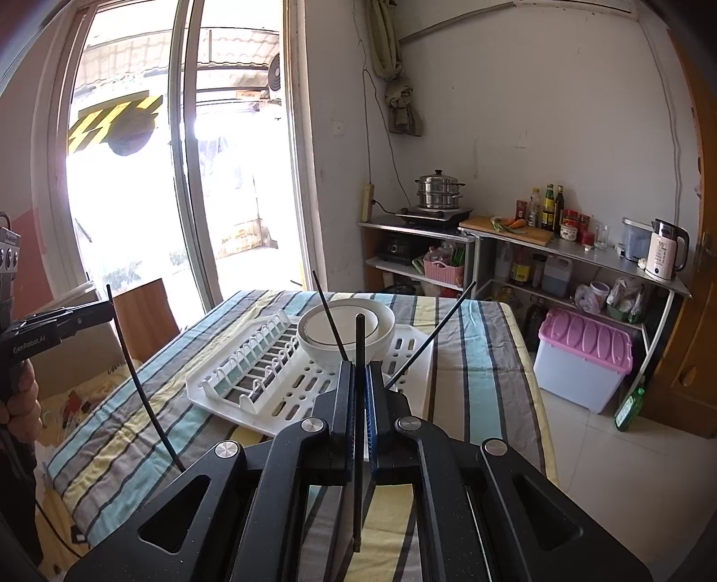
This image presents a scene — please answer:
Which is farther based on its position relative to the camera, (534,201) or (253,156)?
(253,156)

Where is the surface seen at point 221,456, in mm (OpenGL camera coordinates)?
(-39, -46, -60)

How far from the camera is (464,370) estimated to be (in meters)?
0.417

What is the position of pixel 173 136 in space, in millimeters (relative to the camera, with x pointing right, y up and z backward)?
(-852, 729, -921)

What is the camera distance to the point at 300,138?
134.3 centimetres

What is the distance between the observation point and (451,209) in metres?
1.406

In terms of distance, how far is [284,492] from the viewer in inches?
1.96

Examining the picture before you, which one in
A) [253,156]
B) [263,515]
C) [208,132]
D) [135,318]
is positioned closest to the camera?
[263,515]

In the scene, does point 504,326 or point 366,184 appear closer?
point 504,326

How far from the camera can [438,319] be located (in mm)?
567

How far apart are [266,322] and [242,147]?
9.569 ft

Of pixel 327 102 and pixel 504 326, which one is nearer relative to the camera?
pixel 504 326

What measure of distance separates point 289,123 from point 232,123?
193.3 cm

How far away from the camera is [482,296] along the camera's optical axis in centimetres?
143.6

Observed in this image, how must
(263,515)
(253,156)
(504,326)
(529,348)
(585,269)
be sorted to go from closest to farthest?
(263,515), (504,326), (585,269), (529,348), (253,156)

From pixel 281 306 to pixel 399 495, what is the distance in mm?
528

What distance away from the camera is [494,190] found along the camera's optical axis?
1.452 meters

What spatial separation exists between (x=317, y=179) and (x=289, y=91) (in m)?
0.568

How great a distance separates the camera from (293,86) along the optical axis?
120.2 centimetres

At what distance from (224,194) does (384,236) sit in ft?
6.498

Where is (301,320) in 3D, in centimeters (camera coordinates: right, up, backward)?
(-9.4, -4.8, -45.1)

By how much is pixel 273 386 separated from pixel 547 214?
1524mm

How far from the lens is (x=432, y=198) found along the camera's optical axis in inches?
56.74
